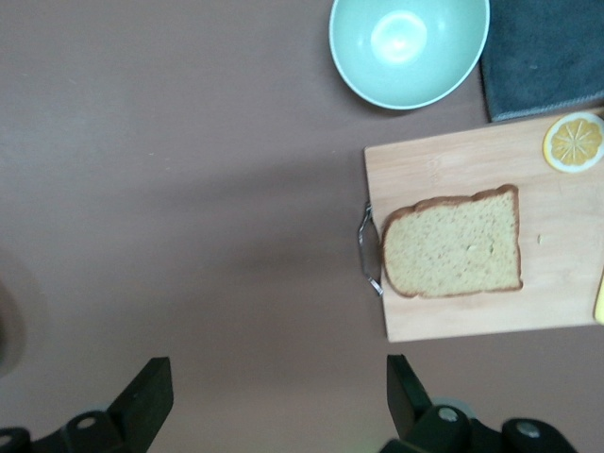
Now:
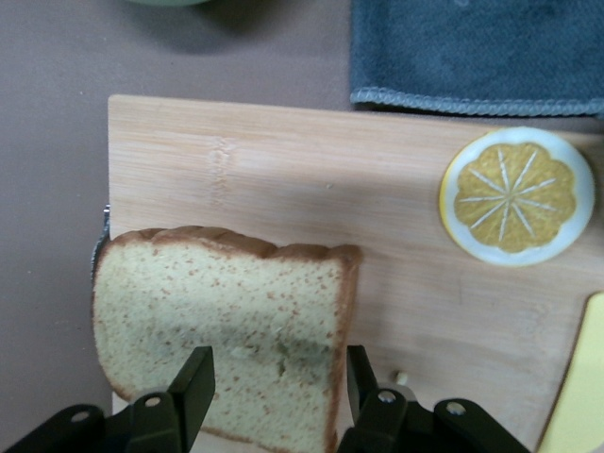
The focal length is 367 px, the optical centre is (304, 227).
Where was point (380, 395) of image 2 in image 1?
on the gripper
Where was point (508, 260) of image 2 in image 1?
[579, 169]
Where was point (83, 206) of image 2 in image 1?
[347, 210]
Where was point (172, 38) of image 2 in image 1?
[389, 112]
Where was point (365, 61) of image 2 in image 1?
[498, 102]
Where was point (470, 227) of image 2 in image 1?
[560, 160]
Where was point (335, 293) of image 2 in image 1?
[511, 206]
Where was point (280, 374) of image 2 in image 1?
[491, 252]
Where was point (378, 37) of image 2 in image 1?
[501, 90]
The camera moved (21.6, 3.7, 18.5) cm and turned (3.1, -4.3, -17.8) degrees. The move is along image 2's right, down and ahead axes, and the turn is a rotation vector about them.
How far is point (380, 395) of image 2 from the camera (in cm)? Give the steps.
Same point in image 1: it moves with the camera, so can't triangulate
Depth by eye ~ 11.3 cm
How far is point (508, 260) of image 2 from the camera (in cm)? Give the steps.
Same point in image 1: (579, 169)
Lens distortion: small
With the camera's turn undone = (579, 169) rotated by (-3.1, 4.3, 17.8) degrees = (626, 282)
Disparity in x = 626 - 508 = 118 px
Pixels from centre = 626 - 304 = 322 px
Depth = (focal length * move right - pixels from centre * move ahead) / disparity = (367 * 21.6 - 322 * 18.5) / 118 = (7927.2 - 5957) / 118 = 1970.2 / 118 = 16.7 cm
